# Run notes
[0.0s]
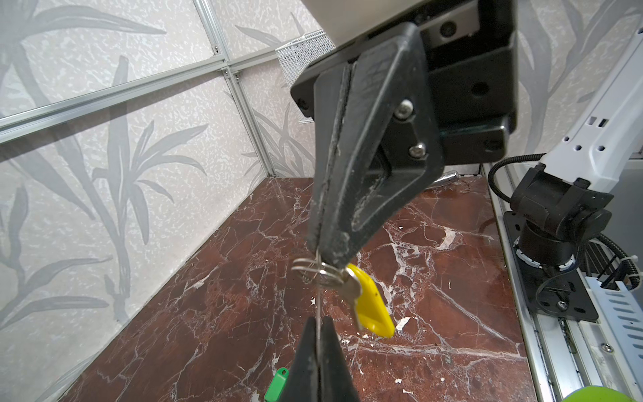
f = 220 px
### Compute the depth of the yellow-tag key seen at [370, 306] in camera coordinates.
Looks like 107 millimetres.

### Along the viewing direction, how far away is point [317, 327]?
Looks like 84 millimetres.

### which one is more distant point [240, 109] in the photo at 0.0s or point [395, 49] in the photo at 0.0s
Point [240, 109] in the photo at 0.0s, it's more distant.

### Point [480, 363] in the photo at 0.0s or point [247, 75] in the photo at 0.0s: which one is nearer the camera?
Point [480, 363] in the photo at 0.0s, by the look of it.

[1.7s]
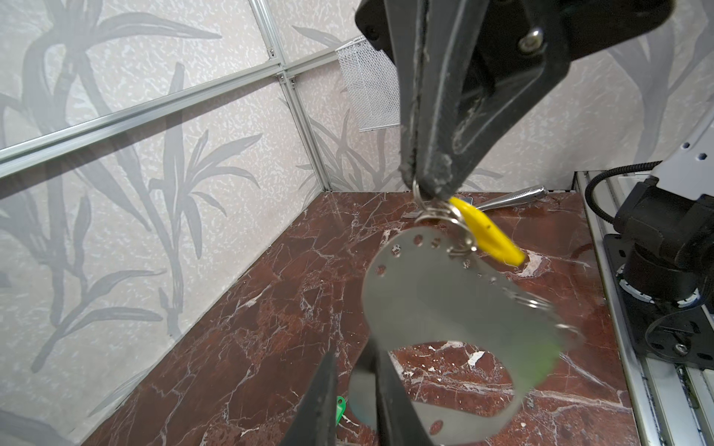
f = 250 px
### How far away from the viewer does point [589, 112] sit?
Close to 511 millimetres.

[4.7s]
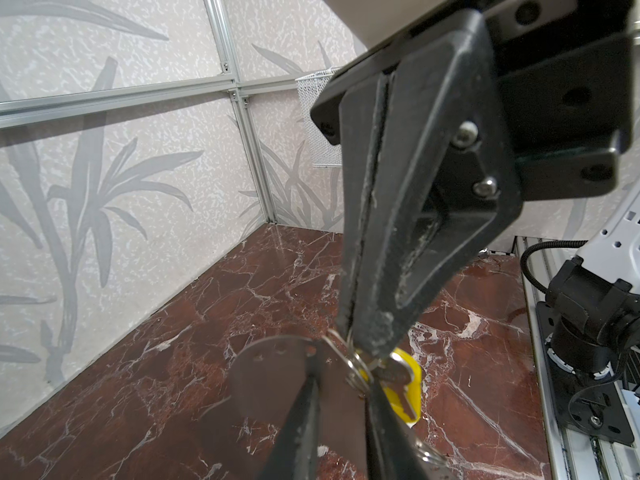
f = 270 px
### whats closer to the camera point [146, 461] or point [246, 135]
point [146, 461]

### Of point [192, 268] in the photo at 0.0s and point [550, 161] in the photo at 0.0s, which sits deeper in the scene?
Point [192, 268] in the photo at 0.0s is further away.

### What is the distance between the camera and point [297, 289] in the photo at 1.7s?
It's roughly 547 millimetres from the lens.

